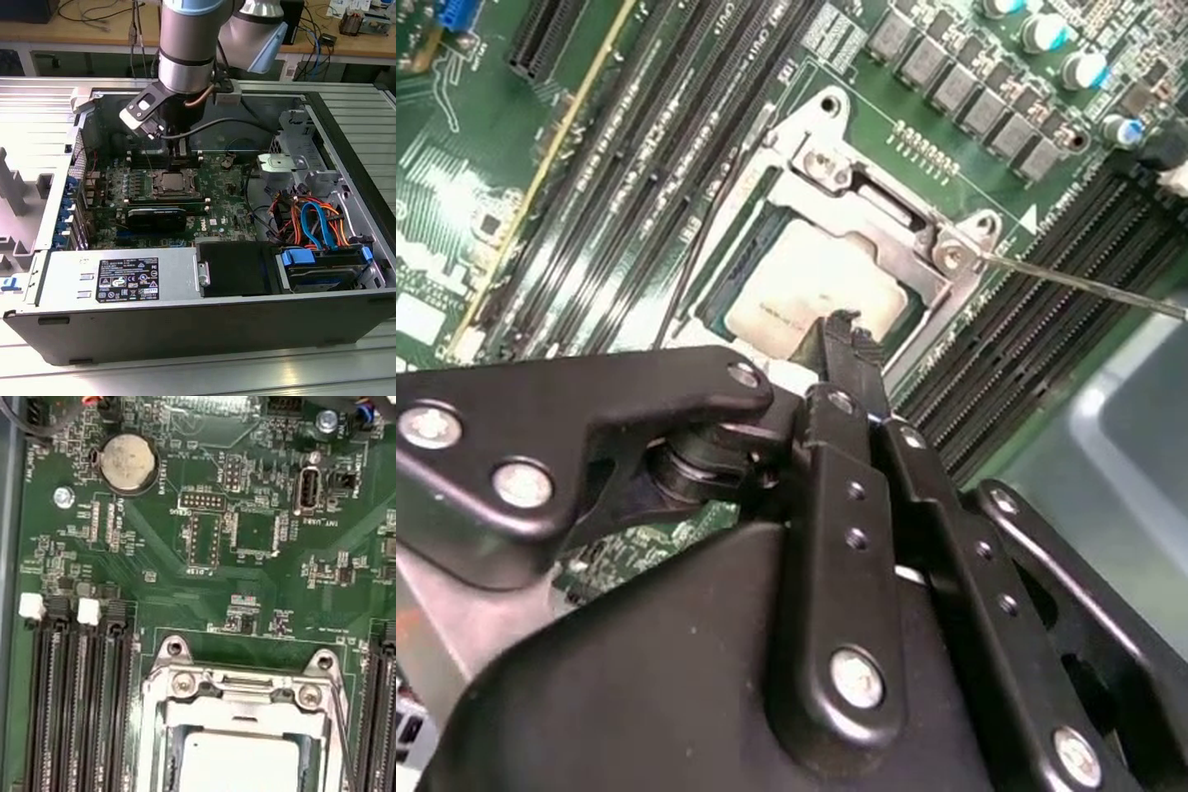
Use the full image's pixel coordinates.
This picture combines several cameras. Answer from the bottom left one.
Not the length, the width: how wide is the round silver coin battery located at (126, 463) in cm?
approx. 2.0 cm
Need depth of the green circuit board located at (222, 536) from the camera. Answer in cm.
approx. 19.5 cm
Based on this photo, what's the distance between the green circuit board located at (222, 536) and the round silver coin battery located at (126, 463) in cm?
approx. 4.3 cm
